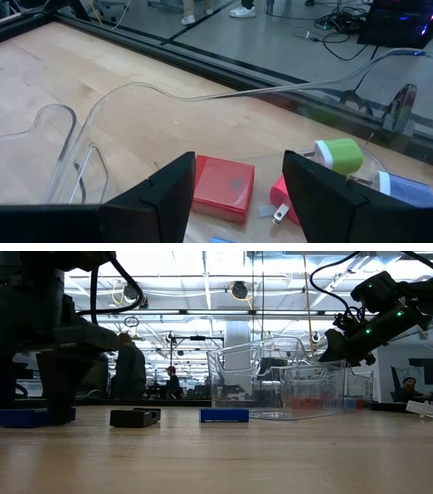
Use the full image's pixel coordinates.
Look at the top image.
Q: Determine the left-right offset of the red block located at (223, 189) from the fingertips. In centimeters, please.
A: Left 0.6 cm.
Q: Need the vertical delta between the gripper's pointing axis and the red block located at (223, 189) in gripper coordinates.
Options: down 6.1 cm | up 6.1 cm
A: down 6.1 cm
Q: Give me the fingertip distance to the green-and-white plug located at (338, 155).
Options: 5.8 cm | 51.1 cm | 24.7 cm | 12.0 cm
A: 12.0 cm
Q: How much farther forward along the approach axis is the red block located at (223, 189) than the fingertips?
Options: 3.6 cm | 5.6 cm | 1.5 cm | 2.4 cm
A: 5.6 cm
